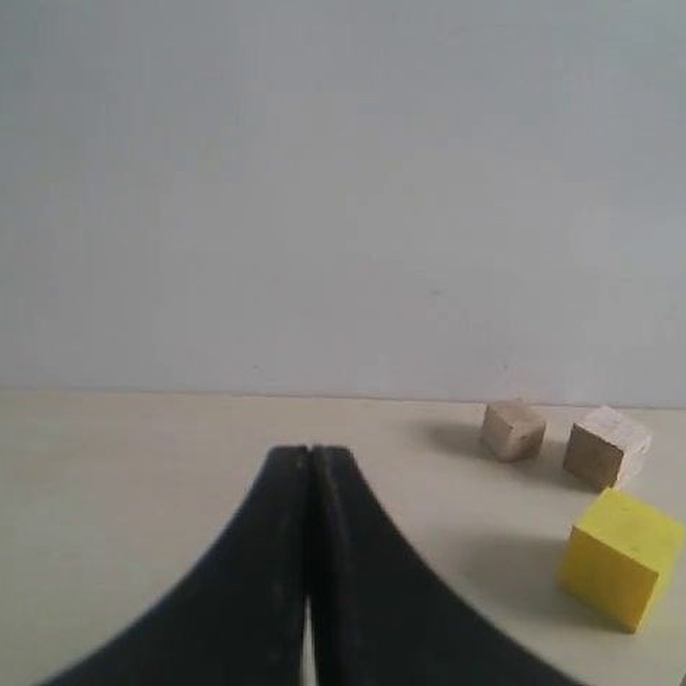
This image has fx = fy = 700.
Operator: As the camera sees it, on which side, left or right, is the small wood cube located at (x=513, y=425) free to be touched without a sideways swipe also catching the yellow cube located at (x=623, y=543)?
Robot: left
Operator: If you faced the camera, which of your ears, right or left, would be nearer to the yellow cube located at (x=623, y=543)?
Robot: left
